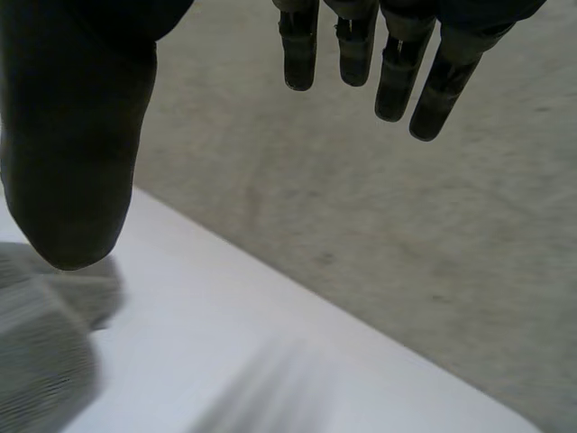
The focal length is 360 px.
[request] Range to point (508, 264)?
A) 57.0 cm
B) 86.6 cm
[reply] A
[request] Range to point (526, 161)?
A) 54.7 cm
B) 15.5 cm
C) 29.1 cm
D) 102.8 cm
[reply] A
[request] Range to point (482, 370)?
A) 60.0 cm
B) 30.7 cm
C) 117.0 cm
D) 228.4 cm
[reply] A
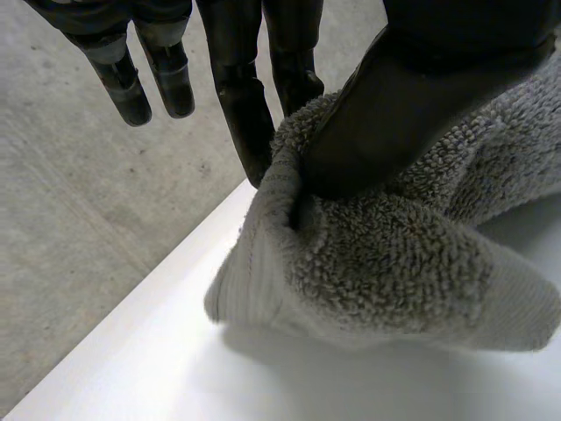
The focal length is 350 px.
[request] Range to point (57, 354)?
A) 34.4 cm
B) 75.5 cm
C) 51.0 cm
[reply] C
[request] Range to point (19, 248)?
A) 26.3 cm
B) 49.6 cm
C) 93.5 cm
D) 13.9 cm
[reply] B
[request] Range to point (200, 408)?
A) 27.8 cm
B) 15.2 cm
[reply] A
